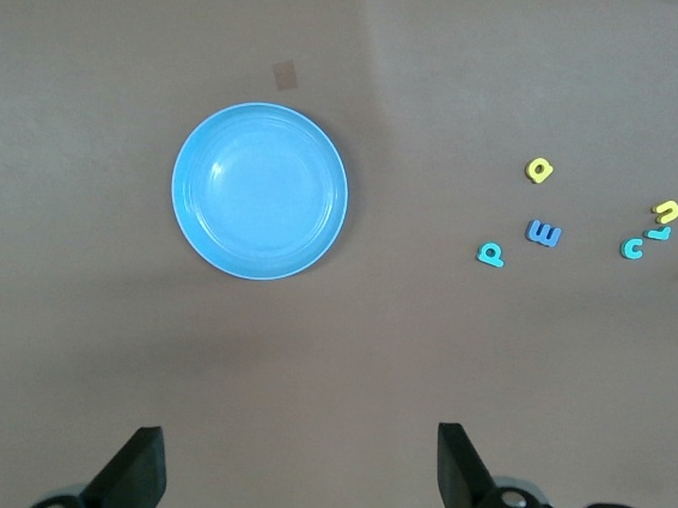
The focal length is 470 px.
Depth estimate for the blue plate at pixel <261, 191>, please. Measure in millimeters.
537 millimeters.
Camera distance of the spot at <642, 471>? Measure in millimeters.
614 millimeters.
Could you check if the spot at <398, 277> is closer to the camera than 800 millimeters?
Yes.
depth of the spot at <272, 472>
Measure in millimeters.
607 millimeters.
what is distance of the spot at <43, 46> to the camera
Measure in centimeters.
51.1 centimeters.
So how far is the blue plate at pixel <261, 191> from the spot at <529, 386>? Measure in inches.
16.4 inches.
